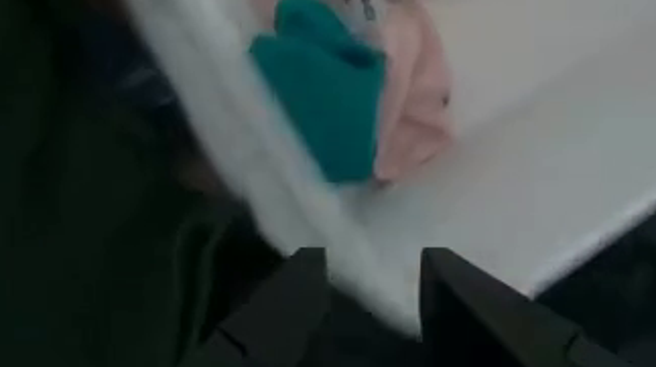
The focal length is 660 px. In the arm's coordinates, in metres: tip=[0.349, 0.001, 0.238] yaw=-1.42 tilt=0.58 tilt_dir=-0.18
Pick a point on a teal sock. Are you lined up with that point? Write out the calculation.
Teal sock: at (328, 98)
Going straight down, the gripper lands at: (236, 280)
Offset right in the picture: about 0.040 m
Offset up in the picture: about 0.088 m
Picture right, in the arm's axes = (cos(yaw), sin(yaw)) = (cos(-1.42), sin(-1.42)) = (0.150, -0.989)
Picture up, in the arm's axes = (-sin(yaw), cos(yaw)) = (0.989, 0.150)
Move = offset right * picture right + offset up * picture up = 0.040 * (0.150, -0.989) + 0.088 * (0.989, 0.150) = (0.093, -0.026) m
Goal = tip + move = (0.349, 0.001) + (0.093, -0.026) = (0.442, -0.025) m
Distance to move = sqrt(0.093^2 + (-0.026)^2) = 0.097 m
Lined up (within 0.02 m)? 0.097 >= 0.02, so no
